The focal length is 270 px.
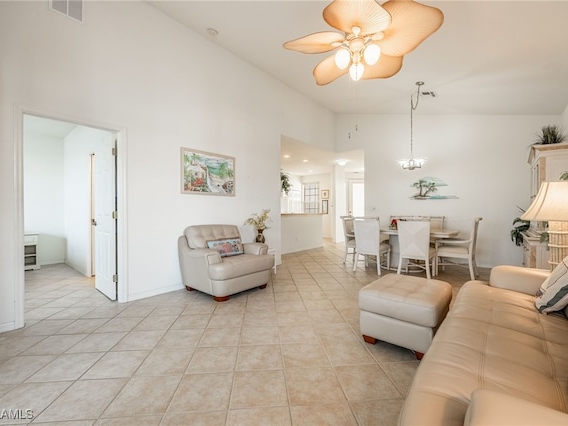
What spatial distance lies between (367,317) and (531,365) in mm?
1066

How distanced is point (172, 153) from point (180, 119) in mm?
480

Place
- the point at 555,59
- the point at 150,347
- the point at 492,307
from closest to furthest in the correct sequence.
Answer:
the point at 492,307 < the point at 150,347 < the point at 555,59

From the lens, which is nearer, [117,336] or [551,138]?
[117,336]

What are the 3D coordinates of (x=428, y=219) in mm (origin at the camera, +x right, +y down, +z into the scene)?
(2844, 128, 5229)

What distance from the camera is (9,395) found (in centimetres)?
152

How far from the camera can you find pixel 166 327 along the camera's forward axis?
7.91 ft

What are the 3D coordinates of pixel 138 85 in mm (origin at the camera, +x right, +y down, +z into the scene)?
(-1714, -1503, 3136)

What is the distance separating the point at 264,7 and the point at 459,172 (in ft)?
15.0

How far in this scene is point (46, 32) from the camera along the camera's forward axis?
8.19 feet

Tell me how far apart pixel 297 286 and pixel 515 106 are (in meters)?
4.75

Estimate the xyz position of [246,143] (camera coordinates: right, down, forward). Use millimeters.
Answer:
(-623, -1157, 4430)

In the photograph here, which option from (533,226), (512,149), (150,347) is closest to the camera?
(150,347)

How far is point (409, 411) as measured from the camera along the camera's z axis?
0.85 meters

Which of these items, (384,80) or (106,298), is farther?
(384,80)

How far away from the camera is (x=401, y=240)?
13.2ft

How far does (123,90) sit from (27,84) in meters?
0.82

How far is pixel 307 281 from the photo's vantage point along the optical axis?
396 centimetres

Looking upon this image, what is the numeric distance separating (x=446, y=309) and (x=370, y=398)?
3.13 ft

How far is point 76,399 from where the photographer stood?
1494mm

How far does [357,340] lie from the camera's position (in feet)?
7.11

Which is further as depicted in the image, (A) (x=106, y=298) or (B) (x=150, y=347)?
(A) (x=106, y=298)

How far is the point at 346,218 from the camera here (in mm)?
5121
